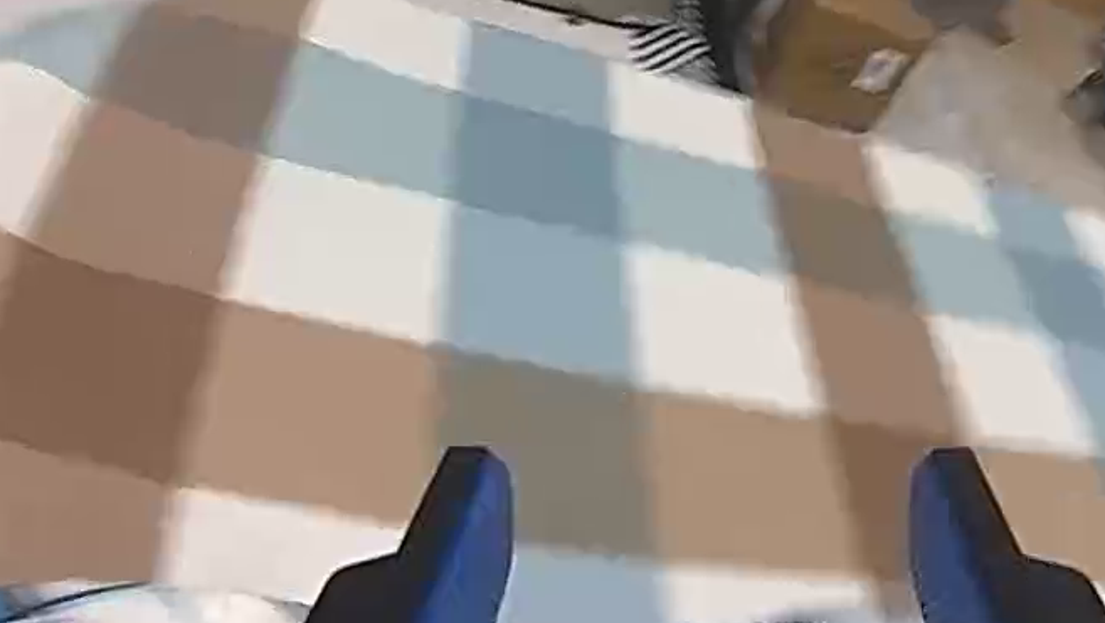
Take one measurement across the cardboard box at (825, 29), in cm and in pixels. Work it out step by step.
Actual size ≈ 20.5 cm
Edges: (760, 2), (911, 66)
Apparent size = √((911 − 760)² + (66 − 2)²) = 164 px
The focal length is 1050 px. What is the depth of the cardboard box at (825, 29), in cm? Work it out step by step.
Distance from the camera = focal length × actual size ÷ apparent size = 1050 × 20.5 ÷ 164 = 131.2 cm
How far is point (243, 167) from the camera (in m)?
0.280
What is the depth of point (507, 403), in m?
0.264
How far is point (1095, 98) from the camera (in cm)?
174.8
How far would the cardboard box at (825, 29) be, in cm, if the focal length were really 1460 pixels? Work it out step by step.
Distance from the camera = focal length × actual size ÷ apparent size = 1460 × 20.5 ÷ 164 = 182.5 cm
